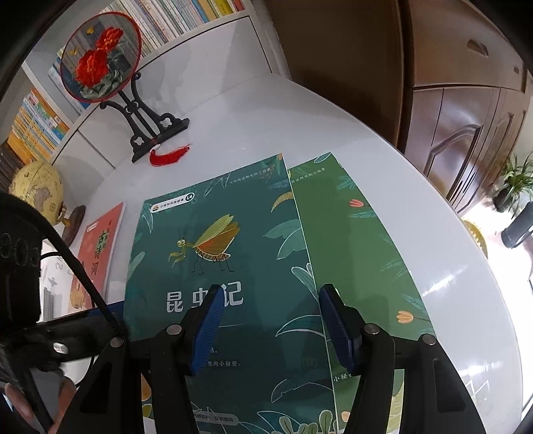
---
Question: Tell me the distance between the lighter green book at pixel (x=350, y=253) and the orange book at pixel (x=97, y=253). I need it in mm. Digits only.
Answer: 376

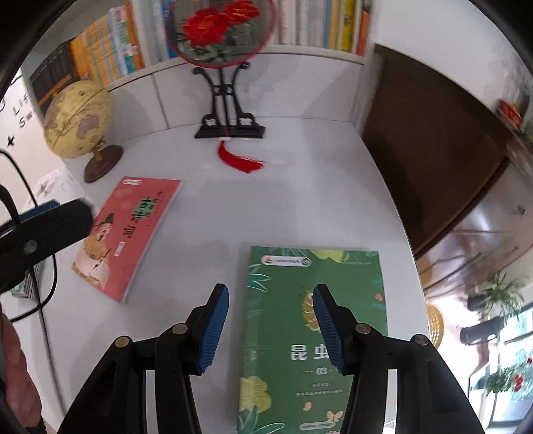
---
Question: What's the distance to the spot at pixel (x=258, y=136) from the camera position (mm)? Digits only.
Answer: 393

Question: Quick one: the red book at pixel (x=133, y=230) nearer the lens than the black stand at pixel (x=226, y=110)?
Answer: Yes

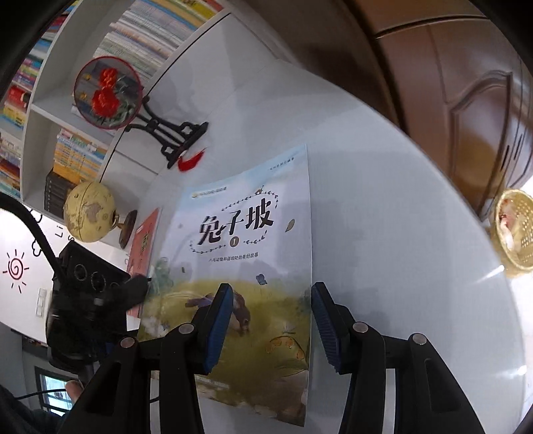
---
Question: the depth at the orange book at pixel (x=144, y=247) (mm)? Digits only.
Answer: 370

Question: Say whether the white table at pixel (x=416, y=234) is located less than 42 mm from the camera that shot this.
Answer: No

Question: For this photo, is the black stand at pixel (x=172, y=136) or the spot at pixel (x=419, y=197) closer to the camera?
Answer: spot at pixel (x=419, y=197)

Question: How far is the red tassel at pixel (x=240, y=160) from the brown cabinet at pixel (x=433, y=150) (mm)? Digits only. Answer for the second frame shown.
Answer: 332

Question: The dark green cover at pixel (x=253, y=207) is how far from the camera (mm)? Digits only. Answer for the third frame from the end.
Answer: 166

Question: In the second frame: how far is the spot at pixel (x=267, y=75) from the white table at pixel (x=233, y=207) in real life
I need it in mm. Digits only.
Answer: 319

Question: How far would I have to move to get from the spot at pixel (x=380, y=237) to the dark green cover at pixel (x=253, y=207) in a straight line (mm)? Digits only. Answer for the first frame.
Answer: 102

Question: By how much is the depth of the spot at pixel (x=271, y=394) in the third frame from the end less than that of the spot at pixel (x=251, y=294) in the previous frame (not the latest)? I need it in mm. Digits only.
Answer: 121

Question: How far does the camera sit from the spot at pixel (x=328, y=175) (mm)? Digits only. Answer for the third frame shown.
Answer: 149

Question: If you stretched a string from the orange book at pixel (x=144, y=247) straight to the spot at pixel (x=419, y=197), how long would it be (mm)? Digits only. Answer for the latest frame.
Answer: 445

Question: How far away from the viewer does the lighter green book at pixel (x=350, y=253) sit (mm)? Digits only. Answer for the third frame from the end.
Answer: 133

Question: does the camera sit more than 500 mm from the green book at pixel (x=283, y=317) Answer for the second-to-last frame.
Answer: No

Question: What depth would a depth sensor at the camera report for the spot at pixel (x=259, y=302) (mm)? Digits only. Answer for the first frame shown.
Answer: 129

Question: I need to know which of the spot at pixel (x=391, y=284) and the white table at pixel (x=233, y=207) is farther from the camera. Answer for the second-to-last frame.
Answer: white table at pixel (x=233, y=207)

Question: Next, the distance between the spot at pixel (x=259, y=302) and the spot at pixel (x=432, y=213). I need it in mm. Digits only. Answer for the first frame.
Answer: 166

